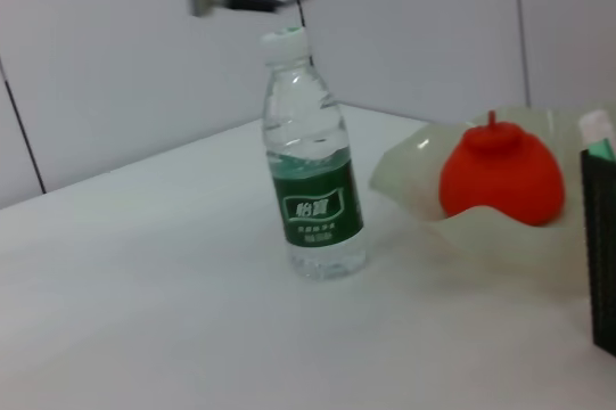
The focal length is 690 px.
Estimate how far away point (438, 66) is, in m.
0.755
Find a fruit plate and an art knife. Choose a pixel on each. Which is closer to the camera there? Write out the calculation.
Fruit plate: pixel (404, 172), depth: about 54.8 cm
Art knife: pixel (599, 130), depth: about 33.7 cm
Comparison: 33.7 < 54.8
Closer: art knife
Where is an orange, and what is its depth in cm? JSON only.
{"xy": [500, 172], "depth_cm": 49.3}
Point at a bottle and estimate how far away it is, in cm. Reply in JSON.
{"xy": [314, 182], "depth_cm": 47.7}
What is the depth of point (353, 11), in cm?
86.1
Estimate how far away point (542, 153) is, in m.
0.499
